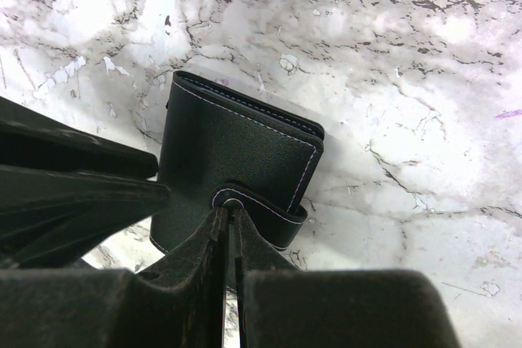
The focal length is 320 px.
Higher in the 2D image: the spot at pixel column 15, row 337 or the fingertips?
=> the fingertips
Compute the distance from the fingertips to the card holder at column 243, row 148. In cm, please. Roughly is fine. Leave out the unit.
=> 3
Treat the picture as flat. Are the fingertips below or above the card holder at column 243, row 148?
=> below
